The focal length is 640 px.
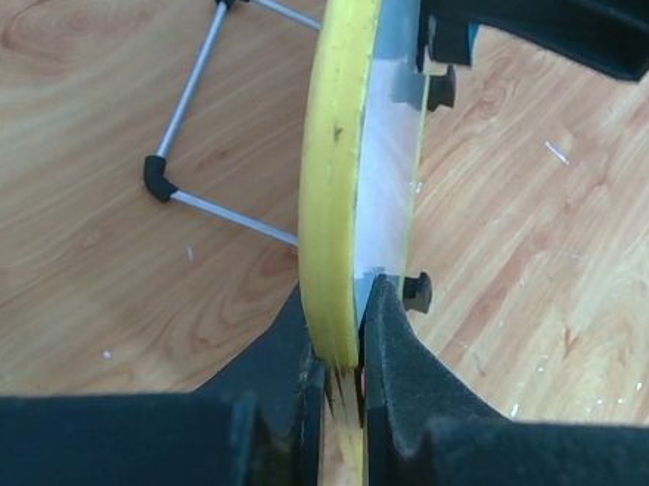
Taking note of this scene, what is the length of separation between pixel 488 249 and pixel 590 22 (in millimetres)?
230

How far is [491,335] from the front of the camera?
402mm

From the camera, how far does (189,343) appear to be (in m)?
0.31

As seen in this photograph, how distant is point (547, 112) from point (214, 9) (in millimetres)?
287

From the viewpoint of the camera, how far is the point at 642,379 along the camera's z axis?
1.495 ft

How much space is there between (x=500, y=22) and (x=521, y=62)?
324 mm

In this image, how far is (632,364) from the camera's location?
1.497 feet

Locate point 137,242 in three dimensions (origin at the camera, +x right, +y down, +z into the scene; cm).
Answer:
(-9.0, -0.1, 31.2)

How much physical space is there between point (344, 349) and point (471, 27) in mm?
169

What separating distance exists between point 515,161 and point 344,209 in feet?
1.37

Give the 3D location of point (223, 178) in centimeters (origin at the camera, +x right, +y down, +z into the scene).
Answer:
(-5.4, -3.5, 34.5)

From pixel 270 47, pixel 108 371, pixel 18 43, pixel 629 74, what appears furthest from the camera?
pixel 270 47

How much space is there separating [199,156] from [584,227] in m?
0.31

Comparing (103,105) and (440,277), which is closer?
(103,105)

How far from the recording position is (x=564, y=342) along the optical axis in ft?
1.41

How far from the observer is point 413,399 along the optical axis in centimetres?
7.9

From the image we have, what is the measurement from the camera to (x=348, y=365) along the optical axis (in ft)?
0.35

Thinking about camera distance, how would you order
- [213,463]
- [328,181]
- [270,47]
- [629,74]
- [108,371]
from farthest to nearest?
[270,47] → [108,371] → [629,74] → [328,181] → [213,463]

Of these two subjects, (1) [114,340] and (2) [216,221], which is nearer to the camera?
(1) [114,340]

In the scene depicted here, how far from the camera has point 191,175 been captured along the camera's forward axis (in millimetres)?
337

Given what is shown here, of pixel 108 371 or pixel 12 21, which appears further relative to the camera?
pixel 12 21

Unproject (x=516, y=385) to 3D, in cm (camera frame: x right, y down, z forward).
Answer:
(12.0, 8.8, 39.7)

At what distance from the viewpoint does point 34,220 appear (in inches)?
11.47
